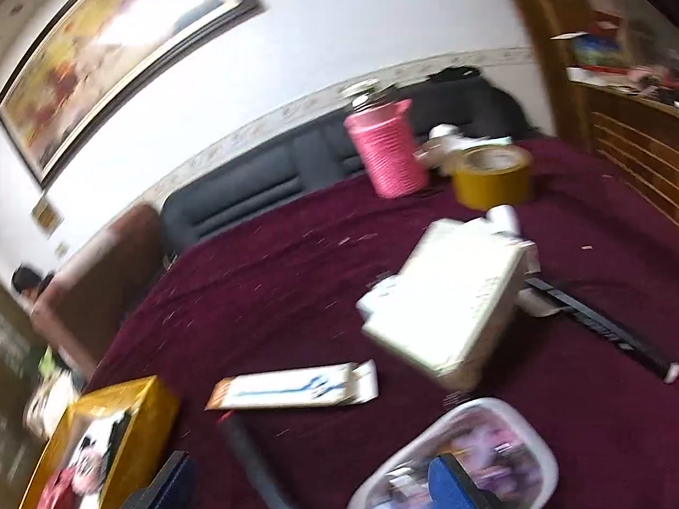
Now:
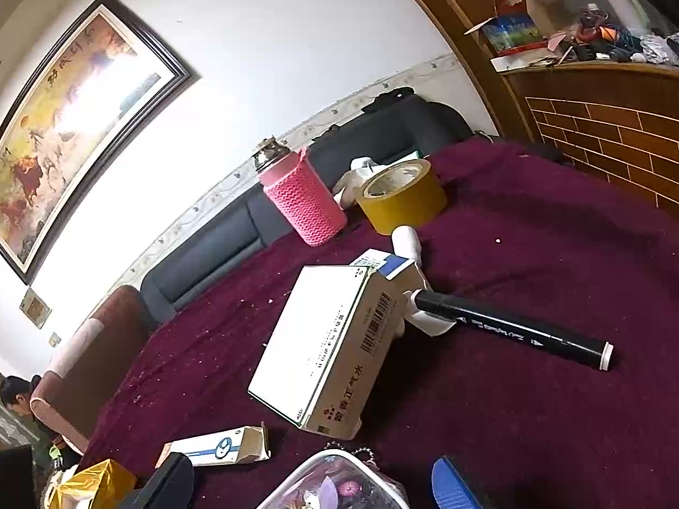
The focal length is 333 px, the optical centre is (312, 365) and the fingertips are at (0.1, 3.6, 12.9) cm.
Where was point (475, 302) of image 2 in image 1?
[571, 296]
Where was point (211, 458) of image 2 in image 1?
[301, 398]
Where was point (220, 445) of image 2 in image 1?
[312, 384]
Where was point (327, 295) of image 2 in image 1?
[478, 252]
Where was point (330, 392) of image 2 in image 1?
[479, 345]
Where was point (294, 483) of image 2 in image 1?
[443, 428]
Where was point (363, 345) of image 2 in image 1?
[503, 309]
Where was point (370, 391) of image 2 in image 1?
[493, 351]
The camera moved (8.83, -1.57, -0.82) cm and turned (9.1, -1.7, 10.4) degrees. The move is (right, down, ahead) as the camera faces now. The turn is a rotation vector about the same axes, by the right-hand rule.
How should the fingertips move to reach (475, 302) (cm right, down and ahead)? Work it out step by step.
In image 1: (571, 296)
Lens distortion: too large to triangulate
Estimated depth ≈ 19.3 cm
Right of the camera ≈ 10.5 cm
Down from the camera ≈ -4.0 cm
Offset = (right, down, depth) − fingertips = (10.5, -4.0, 19.3) − (0.1, 3.6, 12.9) = (10.4, -7.6, 6.4) cm
Would closing now pinch that exact spot? no
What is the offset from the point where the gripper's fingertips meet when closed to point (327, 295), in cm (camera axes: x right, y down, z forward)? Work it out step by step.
In image 1: (478, 252)
Lens distortion: too large to triangulate
Estimated depth ≈ 20.2 cm
Right of the camera = (x − centre x) × depth / focal length = (327 − 312) × 20.2 / 333 = 0.9 cm
Down from the camera = (y − centre y) × depth / focal length = (295 − 365) × 20.2 / 333 = -4.2 cm
Offset = (right, down, depth) − fingertips = (0.9, -4.2, 20.2) − (0.1, 3.6, 12.9) = (0.8, -7.8, 7.3) cm
Would closing now pinch that exact spot? no
